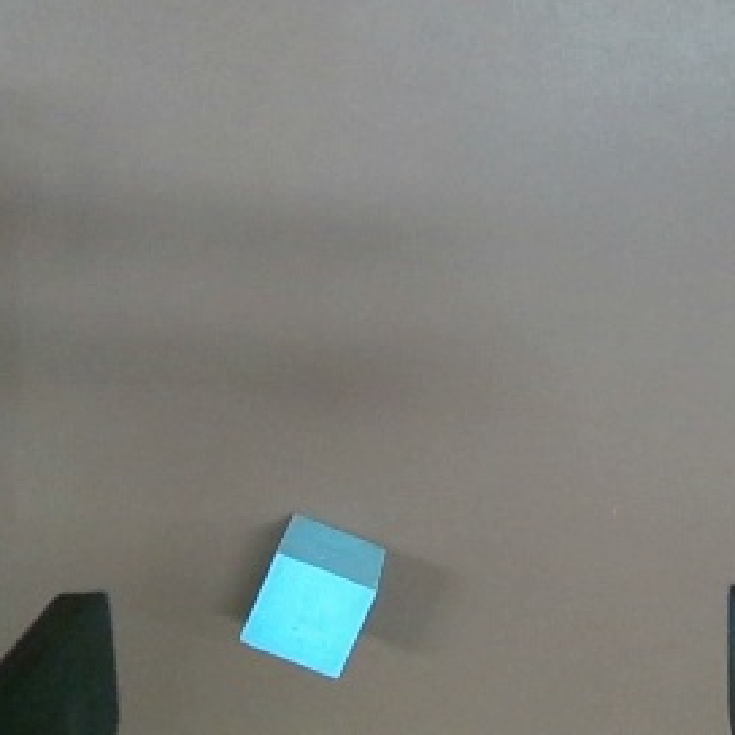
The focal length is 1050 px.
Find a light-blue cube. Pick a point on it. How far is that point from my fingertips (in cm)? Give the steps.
Where the fingertips would meet: at (423, 601), depth ~ 16.4 cm
Light-blue cube: at (320, 587), depth ~ 59.1 cm
Ahead = object depth - fingertip depth = 59.1 - 16.4 = 42.7 cm
Right of the fingertips ~ -8.7 cm
Down from the fingertips ~ 14.8 cm
Total distance = sqrt(ahead**2 + right**2 + down**2) = sqrt(42.7**2 + (-8.7)**2 + 14.8**2) = 46.0 cm
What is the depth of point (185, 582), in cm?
64.9
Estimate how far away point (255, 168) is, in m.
0.619
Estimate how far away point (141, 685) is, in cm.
65.7
